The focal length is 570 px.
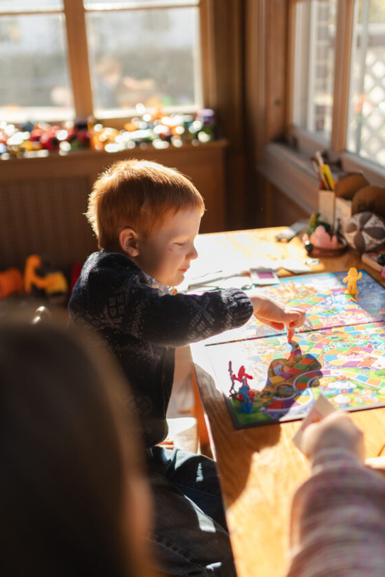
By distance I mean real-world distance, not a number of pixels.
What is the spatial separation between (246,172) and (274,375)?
87.3 inches

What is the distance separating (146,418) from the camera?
1.09m

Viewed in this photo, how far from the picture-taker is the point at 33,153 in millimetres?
2744

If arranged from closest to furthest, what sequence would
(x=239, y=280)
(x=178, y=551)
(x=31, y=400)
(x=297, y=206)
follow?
(x=31, y=400), (x=178, y=551), (x=239, y=280), (x=297, y=206)

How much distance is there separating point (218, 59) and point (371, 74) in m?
1.08

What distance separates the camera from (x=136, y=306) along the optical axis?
0.98m

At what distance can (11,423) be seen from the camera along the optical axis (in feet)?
1.19

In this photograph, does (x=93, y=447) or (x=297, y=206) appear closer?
(x=93, y=447)

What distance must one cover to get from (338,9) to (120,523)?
6.08 ft

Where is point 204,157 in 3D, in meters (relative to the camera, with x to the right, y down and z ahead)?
(0.06, -0.65, 2.85)

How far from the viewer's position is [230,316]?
39.8 inches

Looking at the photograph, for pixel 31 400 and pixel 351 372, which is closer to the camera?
pixel 31 400

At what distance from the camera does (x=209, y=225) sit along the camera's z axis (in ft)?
9.90

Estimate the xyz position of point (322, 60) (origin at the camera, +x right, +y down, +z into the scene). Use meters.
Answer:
(0.52, -0.91, 2.31)

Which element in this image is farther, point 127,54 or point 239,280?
point 127,54

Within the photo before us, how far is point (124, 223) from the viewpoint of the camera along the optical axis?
43.8 inches

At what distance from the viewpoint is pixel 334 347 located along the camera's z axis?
1.05 m

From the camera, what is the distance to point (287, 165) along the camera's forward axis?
230 cm

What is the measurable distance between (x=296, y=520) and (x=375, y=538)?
0.25 ft

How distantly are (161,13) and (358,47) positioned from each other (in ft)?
4.29

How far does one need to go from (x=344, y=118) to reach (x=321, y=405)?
1.33m

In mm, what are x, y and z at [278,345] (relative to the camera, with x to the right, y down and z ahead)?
(162, 108, 1079)

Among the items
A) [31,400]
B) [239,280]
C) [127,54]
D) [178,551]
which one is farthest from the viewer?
[127,54]
